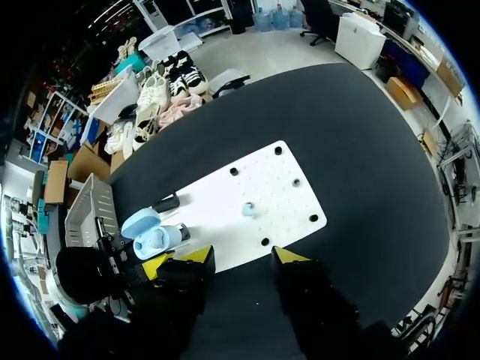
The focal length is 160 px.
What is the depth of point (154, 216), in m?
0.12
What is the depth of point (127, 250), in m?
0.13
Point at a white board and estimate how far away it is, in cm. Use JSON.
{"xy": [212, 202], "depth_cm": 25.8}
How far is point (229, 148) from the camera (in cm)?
28.3
